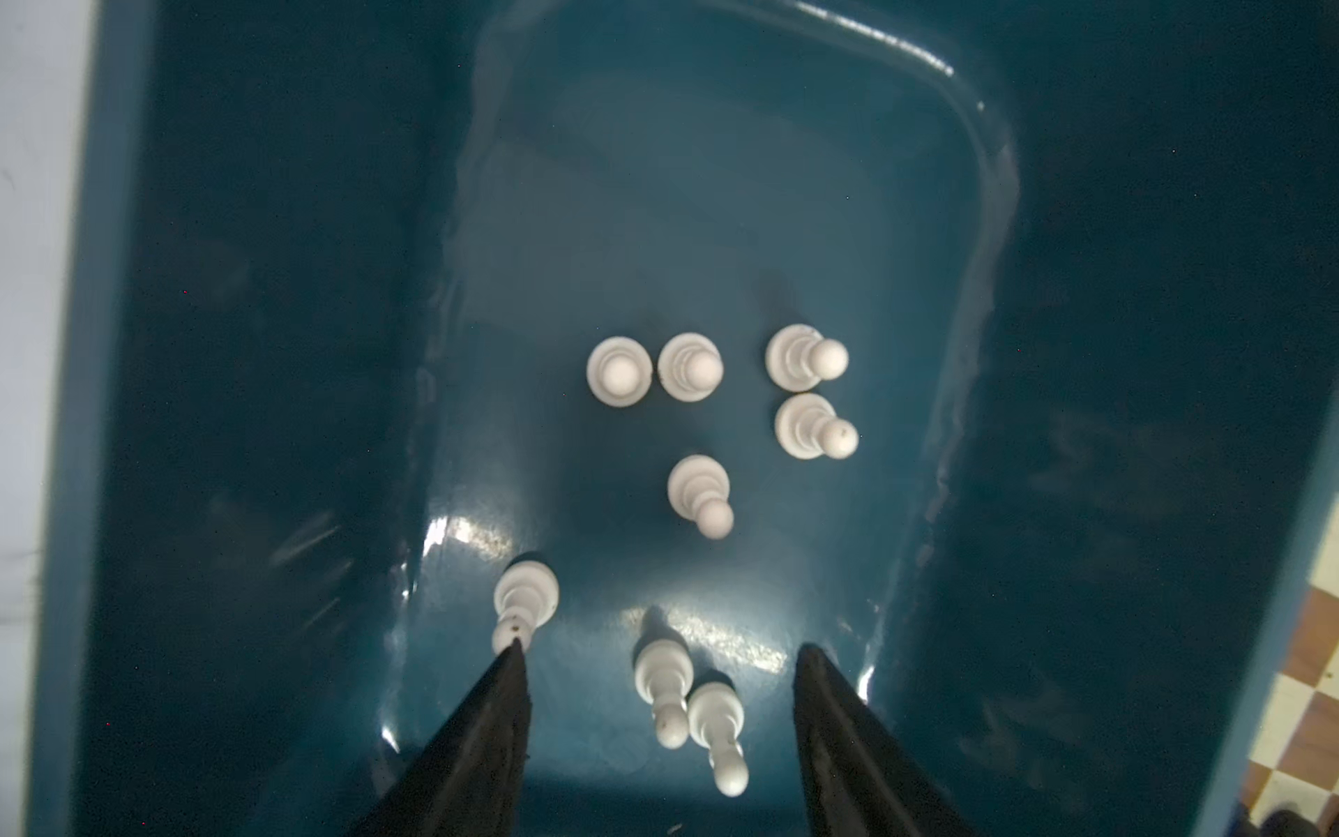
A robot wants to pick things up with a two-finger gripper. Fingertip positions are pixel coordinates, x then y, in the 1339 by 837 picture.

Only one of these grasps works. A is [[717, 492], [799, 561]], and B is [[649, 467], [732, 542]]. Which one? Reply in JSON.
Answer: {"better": "B", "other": "finger_hits_object"}

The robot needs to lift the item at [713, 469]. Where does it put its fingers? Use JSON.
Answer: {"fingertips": [[660, 449], [741, 536]]}

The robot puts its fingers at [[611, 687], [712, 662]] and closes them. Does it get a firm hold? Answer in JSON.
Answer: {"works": true}

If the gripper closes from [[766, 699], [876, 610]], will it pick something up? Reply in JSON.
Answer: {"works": false, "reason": "misses"}

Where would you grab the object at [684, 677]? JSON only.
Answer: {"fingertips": [[633, 725], [700, 644]]}

